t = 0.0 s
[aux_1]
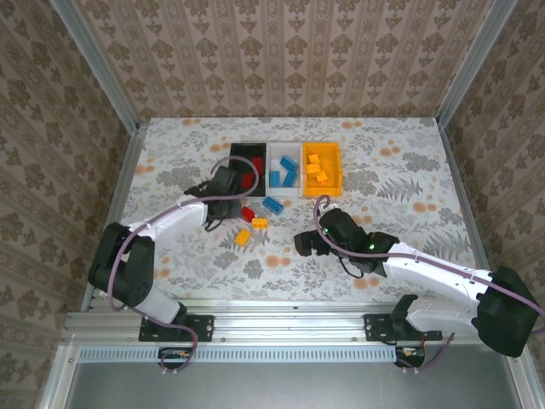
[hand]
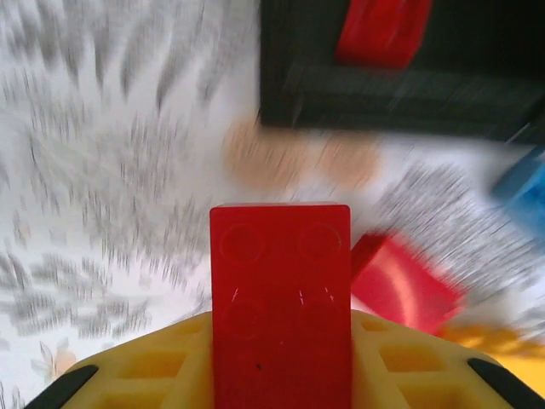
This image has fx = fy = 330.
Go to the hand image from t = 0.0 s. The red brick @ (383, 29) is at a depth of 142 millimeters.
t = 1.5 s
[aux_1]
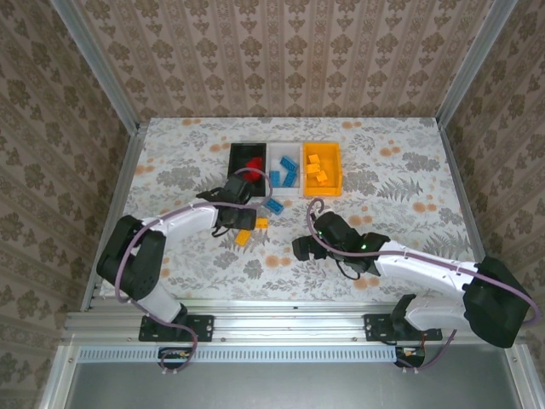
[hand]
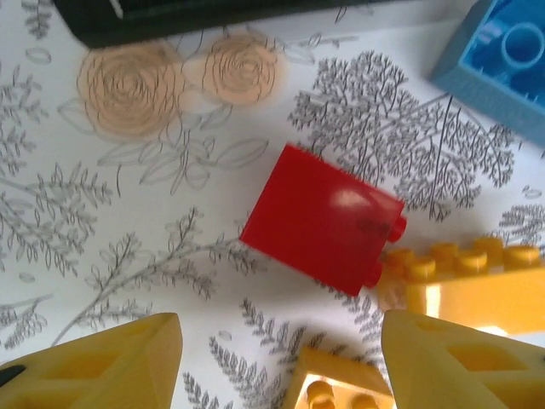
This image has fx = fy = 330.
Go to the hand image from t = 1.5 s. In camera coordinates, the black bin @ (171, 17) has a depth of 94 millimeters.
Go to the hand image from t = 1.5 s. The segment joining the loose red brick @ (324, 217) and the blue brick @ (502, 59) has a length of 75 millimeters.
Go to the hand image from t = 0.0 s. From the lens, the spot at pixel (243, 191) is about 161 millimeters away.
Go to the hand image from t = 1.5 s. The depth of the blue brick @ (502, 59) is 101 millimeters.
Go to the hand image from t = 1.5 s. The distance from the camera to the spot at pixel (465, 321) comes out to 96 millimeters.
